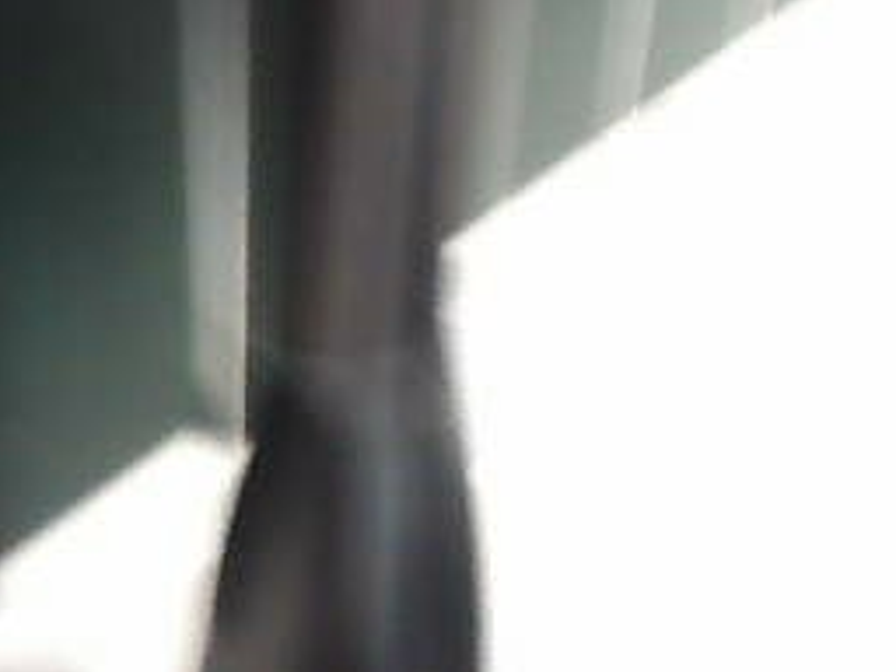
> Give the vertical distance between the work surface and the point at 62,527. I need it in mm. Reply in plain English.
Its height is 58 mm.
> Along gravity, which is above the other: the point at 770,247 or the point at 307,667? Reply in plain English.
The point at 307,667 is higher.
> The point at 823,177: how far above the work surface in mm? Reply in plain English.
Its height is 0 mm.
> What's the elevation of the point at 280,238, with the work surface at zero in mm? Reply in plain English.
Its height is 163 mm.
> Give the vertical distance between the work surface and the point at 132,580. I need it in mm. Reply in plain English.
Its height is 47 mm.
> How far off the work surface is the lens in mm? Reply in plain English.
It's 250 mm up.
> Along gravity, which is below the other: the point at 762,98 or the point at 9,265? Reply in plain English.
The point at 762,98 is lower.
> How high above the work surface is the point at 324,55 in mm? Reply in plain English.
It's 186 mm up.
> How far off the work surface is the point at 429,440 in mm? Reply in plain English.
Its height is 138 mm.
